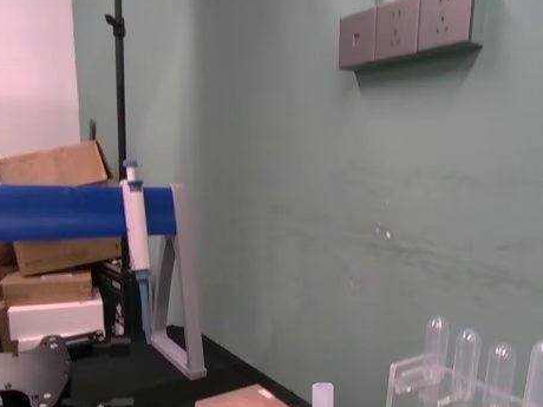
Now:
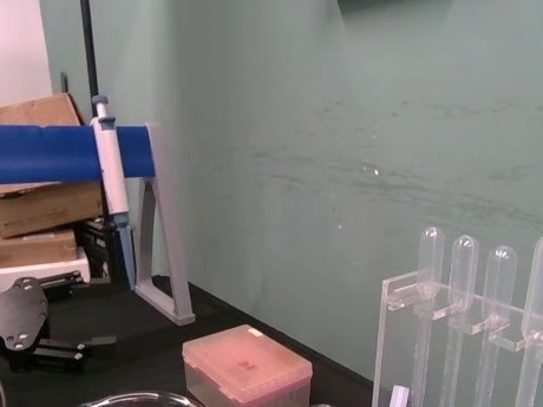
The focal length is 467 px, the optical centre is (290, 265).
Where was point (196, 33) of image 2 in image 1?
[221, 94]
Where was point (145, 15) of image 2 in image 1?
[174, 75]
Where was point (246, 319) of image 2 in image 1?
[257, 377]
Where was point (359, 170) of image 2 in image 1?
[372, 232]
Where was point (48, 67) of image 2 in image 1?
[79, 115]
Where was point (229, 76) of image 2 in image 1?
[250, 135]
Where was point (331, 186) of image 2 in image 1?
[344, 245]
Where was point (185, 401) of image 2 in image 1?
out of view
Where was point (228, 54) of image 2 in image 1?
[250, 115]
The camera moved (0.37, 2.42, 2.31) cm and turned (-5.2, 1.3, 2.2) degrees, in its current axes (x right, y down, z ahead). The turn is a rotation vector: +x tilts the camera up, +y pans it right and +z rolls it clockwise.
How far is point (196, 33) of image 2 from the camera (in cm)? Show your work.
Match in image 1: (221, 94)
Lens distortion: small
With the camera's turn undone = (221, 94) rotated by (5.2, -1.3, -2.2) degrees = (200, 47)
Disparity in y = 47 - 33 = 14 px
Pixels from centre = 47 - 265 = -218 px
Depth = (focal length * move down - pixels from centre * move ahead) / disparity = (467 * 2.42 - (-218) * 2.31) / 14 = (1130.14 - (-503.58)) / 14 = 1633.72 / 14 = 116.7 cm
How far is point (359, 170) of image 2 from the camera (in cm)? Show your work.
Match in image 1: (372, 232)
Lens distortion: small
With the camera's turn undone = (372, 232) rotated by (5.2, -1.3, -2.2) degrees = (360, 186)
Disparity in y = 186 - 170 = 16 px
Pixels from centre = 186 - 265 = -79 px
Depth = (focal length * move down - pixels from centre * move ahead) / disparity = (467 * 2.42 - (-79) * 2.31) / 16 = (1130.14 - (-182.49)) / 16 = 1312.63 / 16 = 82.0 cm
